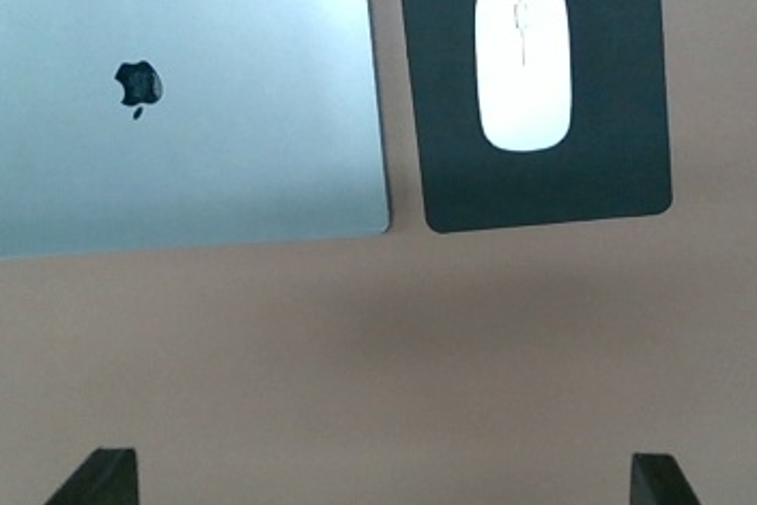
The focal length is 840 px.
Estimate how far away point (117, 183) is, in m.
0.559
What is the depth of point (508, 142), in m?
0.549
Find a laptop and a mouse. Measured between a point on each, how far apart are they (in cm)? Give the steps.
Laptop: at (143, 84), depth ≈ 54.3 cm
Mouse: at (523, 63), depth ≈ 53.7 cm
Gap across the image ≈ 24.8 cm
Depth gap = 54.3 − 53.7 = 0.6 cm
Straight-line distance = √(gap across the image² + depth gap²) = √(24.8² + 0.6²) = 24.8 cm
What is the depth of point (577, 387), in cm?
58.4
